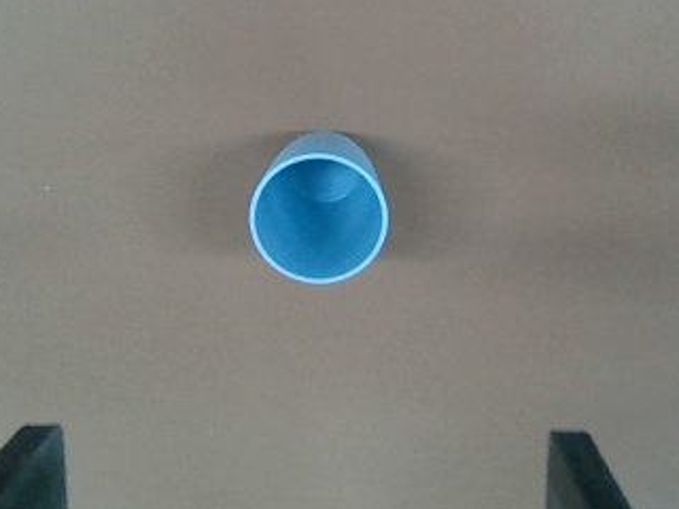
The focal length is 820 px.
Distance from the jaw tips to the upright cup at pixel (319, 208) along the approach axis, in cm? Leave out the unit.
39.6
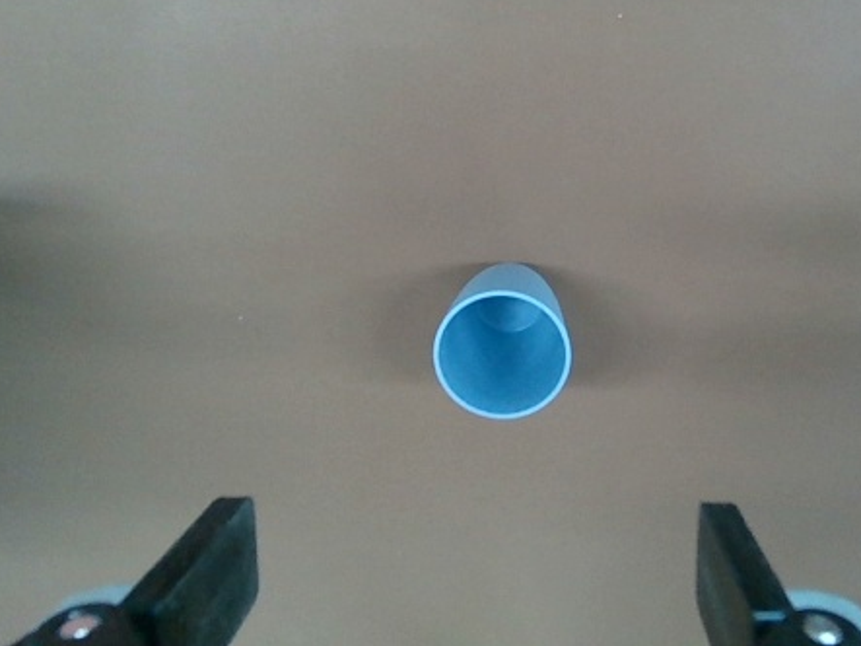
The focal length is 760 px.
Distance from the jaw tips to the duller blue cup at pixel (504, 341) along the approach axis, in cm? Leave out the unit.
35.4
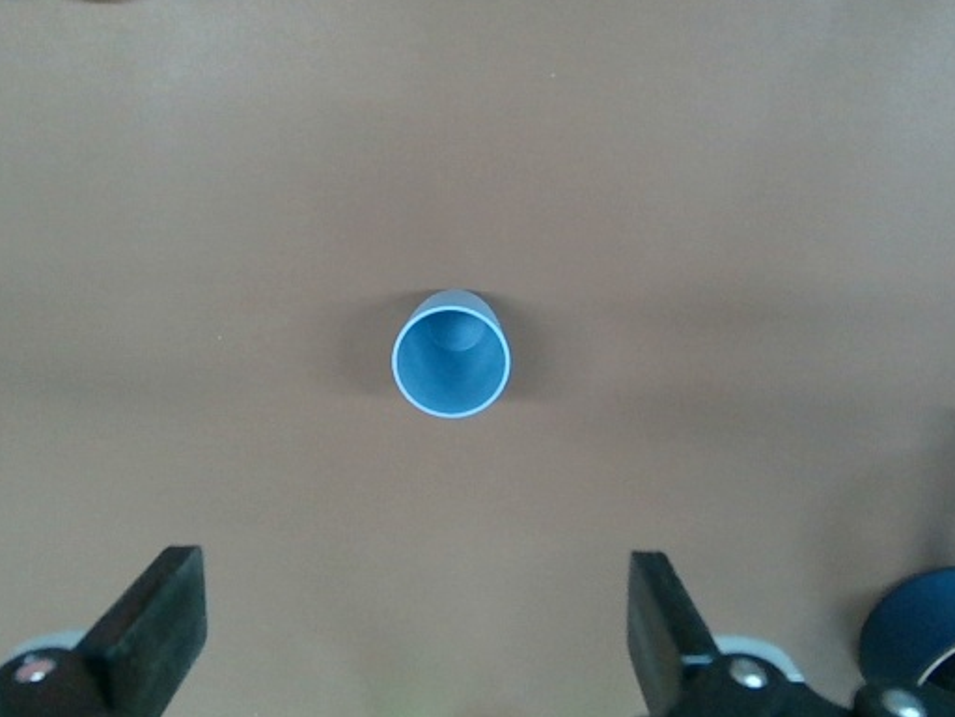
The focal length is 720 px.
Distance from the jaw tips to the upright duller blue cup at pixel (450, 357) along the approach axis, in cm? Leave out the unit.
41.2
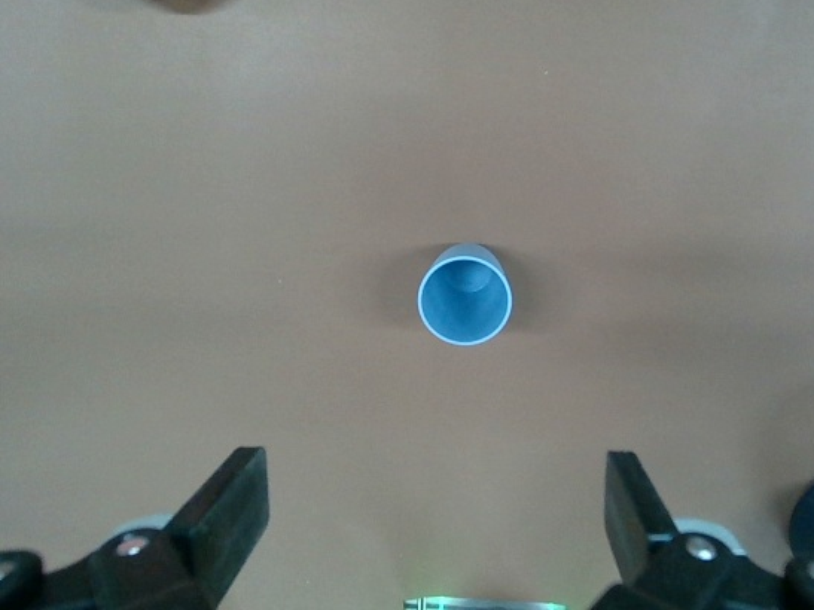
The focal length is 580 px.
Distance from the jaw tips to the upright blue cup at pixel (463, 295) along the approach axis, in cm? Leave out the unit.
41.3
